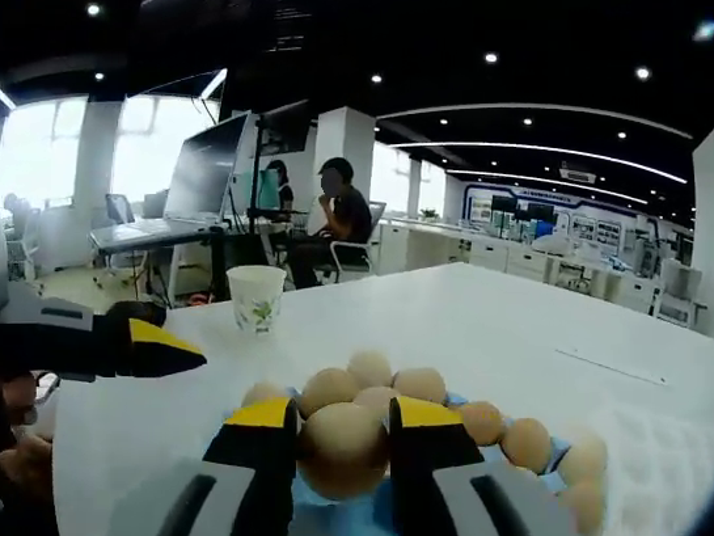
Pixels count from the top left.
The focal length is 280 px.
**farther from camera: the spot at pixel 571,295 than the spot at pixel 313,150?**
no

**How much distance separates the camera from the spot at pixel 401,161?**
5.5 m

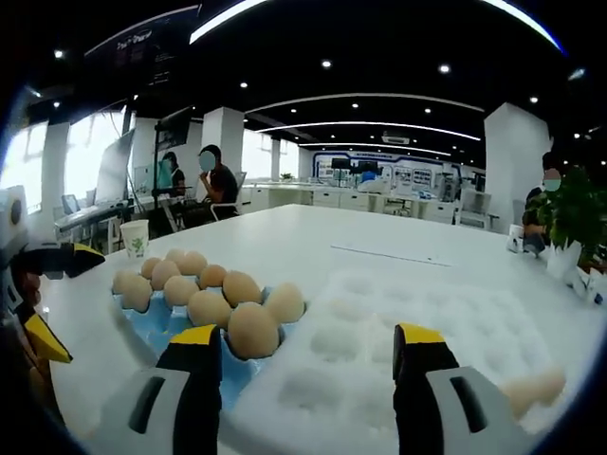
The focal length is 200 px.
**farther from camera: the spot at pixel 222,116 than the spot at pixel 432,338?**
yes

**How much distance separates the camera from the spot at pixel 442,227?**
0.7 m

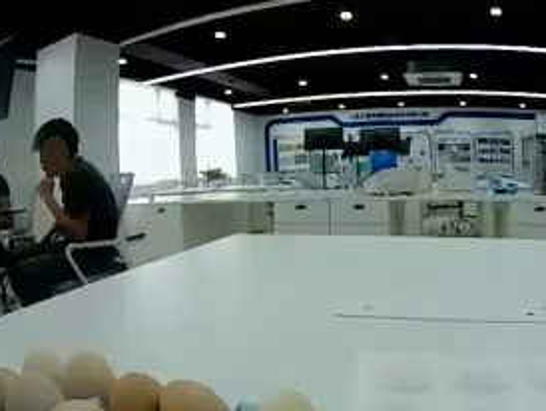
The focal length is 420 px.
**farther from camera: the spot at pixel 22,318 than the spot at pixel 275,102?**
no

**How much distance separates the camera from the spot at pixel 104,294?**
0.6 m

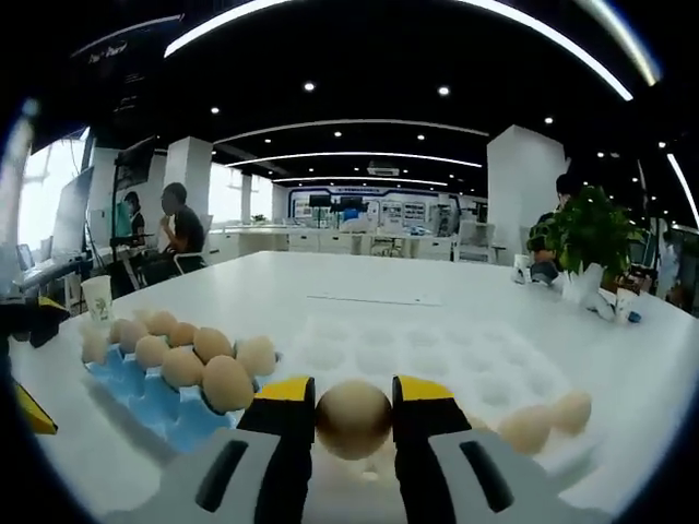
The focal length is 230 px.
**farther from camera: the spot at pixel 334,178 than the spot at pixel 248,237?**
yes

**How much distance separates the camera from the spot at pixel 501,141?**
2.7 m

